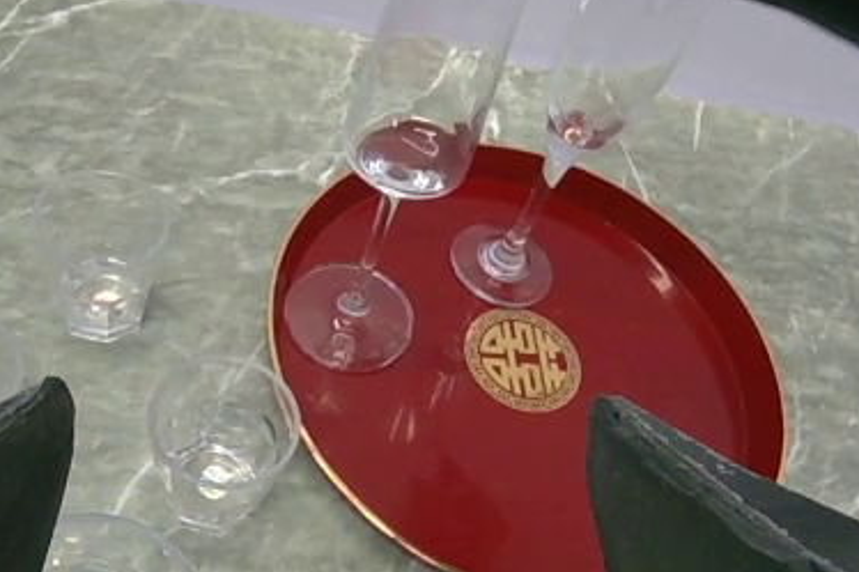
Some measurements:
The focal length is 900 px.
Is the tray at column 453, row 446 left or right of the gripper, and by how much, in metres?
right 0.052

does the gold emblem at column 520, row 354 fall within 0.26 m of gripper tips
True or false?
false

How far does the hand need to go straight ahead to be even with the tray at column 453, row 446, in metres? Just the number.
0.164

